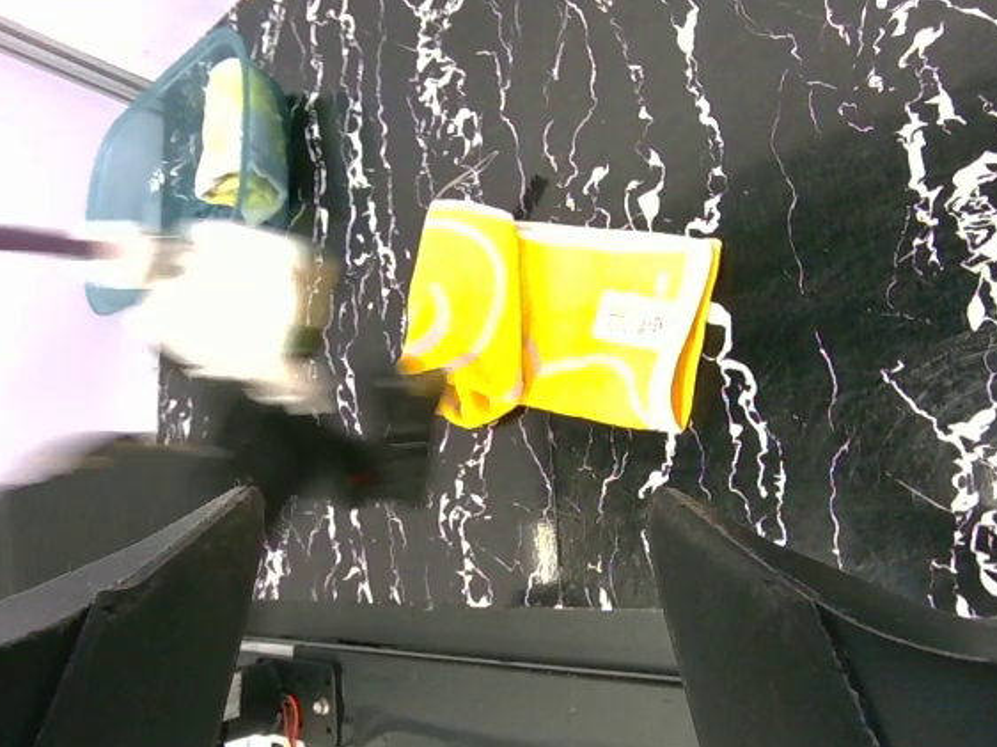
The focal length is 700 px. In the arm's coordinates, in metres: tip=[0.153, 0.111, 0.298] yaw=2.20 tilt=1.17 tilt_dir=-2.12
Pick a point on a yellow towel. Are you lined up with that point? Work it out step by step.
Yellow towel: at (579, 322)
Going straight down, the gripper lands at: (834, 510)
Gap right in the image ≈ -0.139 m
Gap up in the image ≈ 0.125 m
Image right, in the arm's axes = (cos(yaw), sin(yaw)) = (cos(2.20), sin(2.20)) = (-0.589, 0.808)
Image up, in the arm's axes = (-sin(yaw), cos(yaw)) = (-0.808, -0.589)
Move = gap right × image right + gap up × image up = -0.139 × (-0.589, 0.808) + 0.125 × (-0.808, -0.589) = (-0.019, -0.186) m
Target = tip + move = (0.153, 0.111) + (-0.019, -0.186) = (0.134, -0.075) m
Length of the move = √((-0.019)² + (-0.186)²) = 0.187 m
Lined up (within 0.02 m)? 0.187 ≥ 0.02, so no
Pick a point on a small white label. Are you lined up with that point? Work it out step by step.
Small white label: at (628, 320)
Going straight down, the gripper lands at: (834, 510)
Gap right in the image ≈ -0.103 m
Gap up in the image ≈ 0.119 m
Image right, in the arm's axes = (cos(yaw), sin(yaw)) = (cos(2.20), sin(2.20)) = (-0.589, 0.808)
Image up, in the arm's axes = (-sin(yaw), cos(yaw)) = (-0.808, -0.589)
Move = gap right × image right + gap up × image up = -0.103 × (-0.589, 0.808) + 0.119 × (-0.808, -0.589) = (-0.035, -0.153) m
Target = tip + move = (0.153, 0.111) + (-0.035, -0.153) = (0.118, -0.042) m
Length of the move = √((-0.035)² + (-0.153)²) = 0.157 m
Lined up (within 0.02 m)? 0.157 ≥ 0.02, so no
